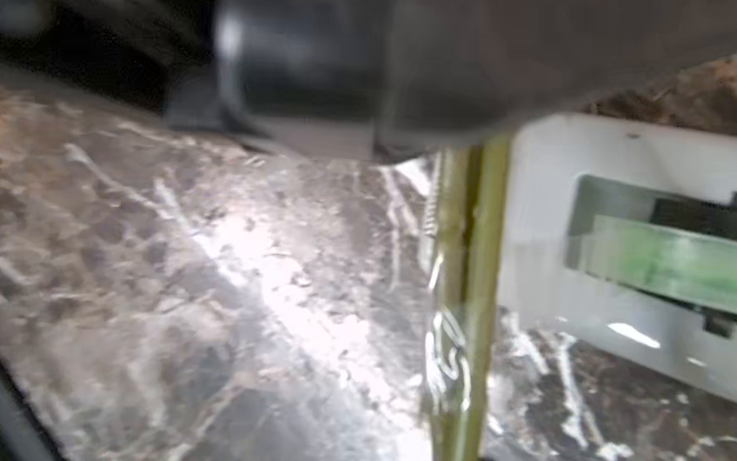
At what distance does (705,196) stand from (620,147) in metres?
0.022

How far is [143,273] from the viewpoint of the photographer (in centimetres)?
21.9

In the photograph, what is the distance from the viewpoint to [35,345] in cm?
23.2

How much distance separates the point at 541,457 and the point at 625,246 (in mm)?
81

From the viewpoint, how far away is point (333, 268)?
19.8 centimetres

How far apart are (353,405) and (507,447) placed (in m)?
0.050

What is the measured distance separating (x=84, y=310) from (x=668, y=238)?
0.196 meters

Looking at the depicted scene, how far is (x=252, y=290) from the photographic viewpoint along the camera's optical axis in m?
0.207

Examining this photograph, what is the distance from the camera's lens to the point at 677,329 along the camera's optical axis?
0.414ft

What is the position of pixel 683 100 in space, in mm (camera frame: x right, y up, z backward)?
(96, 37, -164)

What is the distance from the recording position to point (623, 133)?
136 mm

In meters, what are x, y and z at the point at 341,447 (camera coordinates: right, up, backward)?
(-0.007, -0.063, -0.198)

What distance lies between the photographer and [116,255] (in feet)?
0.729

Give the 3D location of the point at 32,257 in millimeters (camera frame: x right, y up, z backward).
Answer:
(-119, -8, -232)

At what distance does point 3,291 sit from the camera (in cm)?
23.6

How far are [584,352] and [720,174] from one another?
0.070 metres

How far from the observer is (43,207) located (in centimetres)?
23.1
